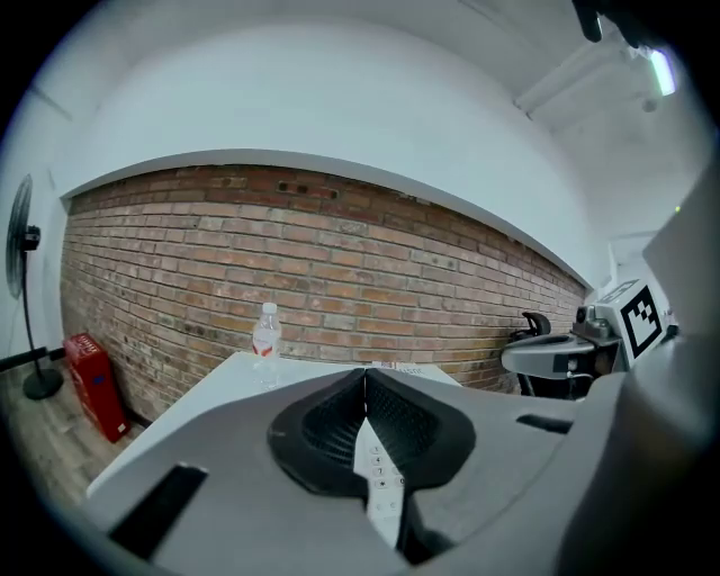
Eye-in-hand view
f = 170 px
In the actual world, the spot at pixel (473, 294) is how far from the spot at pixel (261, 341)? Use cm.
=> around 85.6 centimetres
In the actual world, the spot at pixel (430, 261) is how far from the spot at pixel (290, 142)? Use cm.
=> around 66.9 centimetres
In the actual world, the spot at pixel (324, 289) is how far from the spot at pixel (303, 254)? Use cm.
=> around 14.5 centimetres
How far does the spot at pixel (261, 341) lie from the point of view of this shot? Use cm.
=> around 34.8 centimetres
Can you tell how far the spot at pixel (303, 254) is from the camera? Use cm.
=> around 57.5 centimetres
Which is the far one, the spot at pixel (276, 361) or the spot at pixel (324, 289)?
=> the spot at pixel (324, 289)
